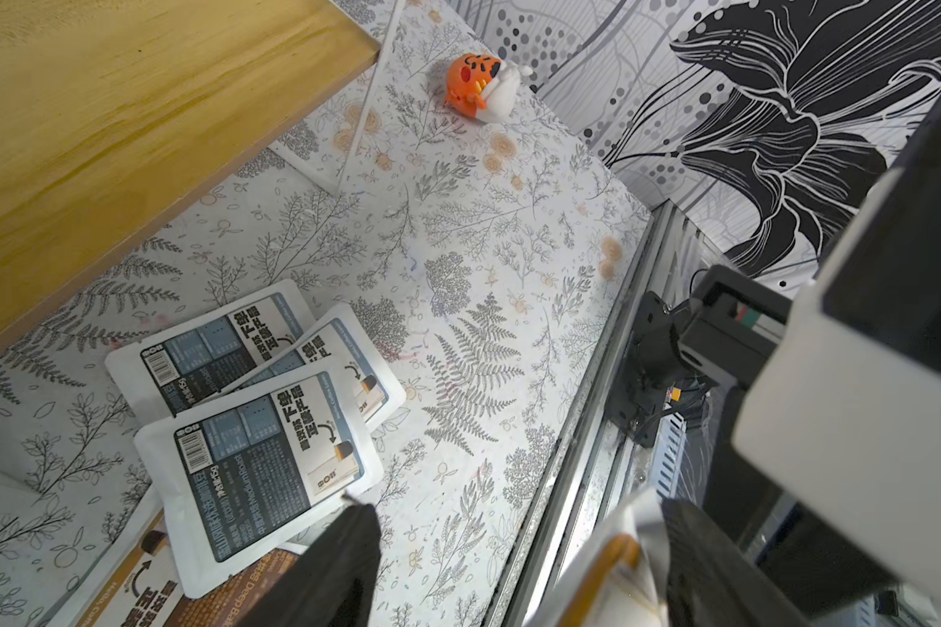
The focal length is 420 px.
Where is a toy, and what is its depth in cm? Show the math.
Position in the image: (481, 78)
Endpoints: (447, 77), (516, 97)
Size in the image = √((516 − 447)² + (97 − 77)²) = 72 px
Actual size ≈ 8.7 cm
Depth = focal length × actual size ÷ size in the image = 420 × 8.7 ÷ 72 = 50.7 cm
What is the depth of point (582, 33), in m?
0.637
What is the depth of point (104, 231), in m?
0.171
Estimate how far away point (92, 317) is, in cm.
28.4
